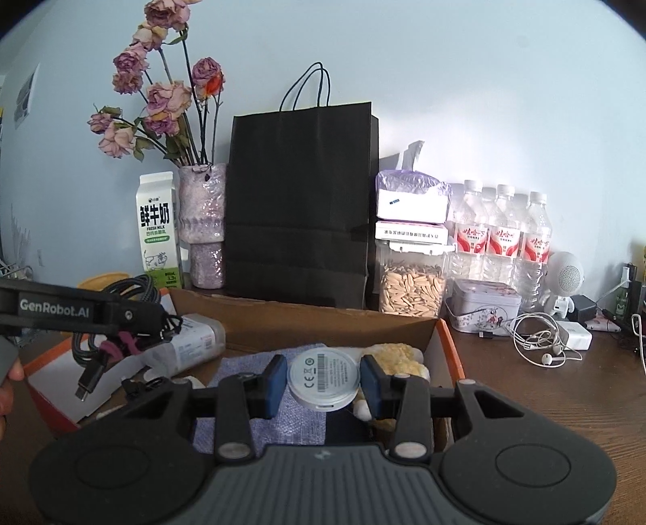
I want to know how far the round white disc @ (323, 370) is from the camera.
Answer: 13.6 cm
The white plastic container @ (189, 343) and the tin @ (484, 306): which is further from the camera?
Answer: the tin
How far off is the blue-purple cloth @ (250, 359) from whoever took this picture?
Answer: 24.8 cm
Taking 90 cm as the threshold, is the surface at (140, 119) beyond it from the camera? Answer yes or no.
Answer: no
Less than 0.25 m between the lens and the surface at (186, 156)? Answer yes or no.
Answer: no
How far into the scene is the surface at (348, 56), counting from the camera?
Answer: 44.0 cm
